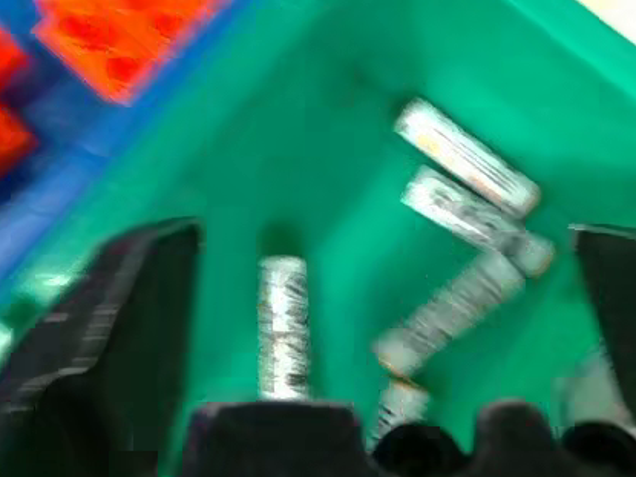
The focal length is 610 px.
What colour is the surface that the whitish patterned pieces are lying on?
Green
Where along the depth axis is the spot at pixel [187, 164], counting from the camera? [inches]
~5 in.
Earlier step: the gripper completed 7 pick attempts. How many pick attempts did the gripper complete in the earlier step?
The gripper completed 7 pick attempts.
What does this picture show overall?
A blurry close-up shows several whitish patterned pieces on a green surface, with dark gripper parts at the edges and bright orange-red blocks in a blue area at the top left.
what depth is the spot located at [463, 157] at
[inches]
~8 in.
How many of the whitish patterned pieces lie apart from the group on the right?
One whitish patterned piece lies apart from the group.
